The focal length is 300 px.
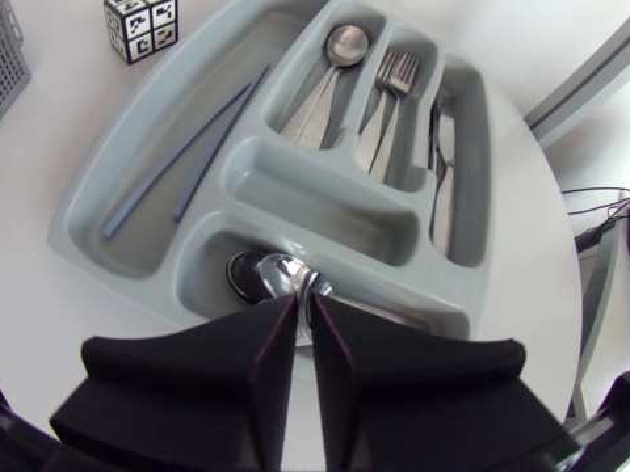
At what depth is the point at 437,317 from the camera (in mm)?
195

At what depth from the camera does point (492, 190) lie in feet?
0.70

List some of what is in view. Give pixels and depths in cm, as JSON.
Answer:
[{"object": "knife", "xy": [439, 131], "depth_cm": 28.9}, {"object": "spoon", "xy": [347, 47], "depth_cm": 27.0}, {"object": "tray", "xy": [84, 236], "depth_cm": 14.8}]

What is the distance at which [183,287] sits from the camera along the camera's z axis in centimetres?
15.2

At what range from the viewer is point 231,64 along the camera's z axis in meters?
0.25

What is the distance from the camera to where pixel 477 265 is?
0.634 feet

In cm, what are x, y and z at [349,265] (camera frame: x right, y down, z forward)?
(2.0, 1.7, 17.1)

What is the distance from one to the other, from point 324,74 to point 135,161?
19.6 cm

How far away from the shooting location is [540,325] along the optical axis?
0.830 ft

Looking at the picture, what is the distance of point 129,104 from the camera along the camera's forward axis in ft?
0.51

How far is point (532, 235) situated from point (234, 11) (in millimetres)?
408

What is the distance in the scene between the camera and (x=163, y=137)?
0.660 feet

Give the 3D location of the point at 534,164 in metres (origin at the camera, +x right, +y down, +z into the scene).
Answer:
(0.332, -0.103, 0.351)

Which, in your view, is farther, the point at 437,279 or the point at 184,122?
the point at 184,122

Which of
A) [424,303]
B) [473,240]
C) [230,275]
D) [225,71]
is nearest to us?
[230,275]

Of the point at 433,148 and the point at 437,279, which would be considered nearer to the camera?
the point at 437,279

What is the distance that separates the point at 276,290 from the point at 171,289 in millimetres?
57

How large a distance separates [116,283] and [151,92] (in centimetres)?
13.1
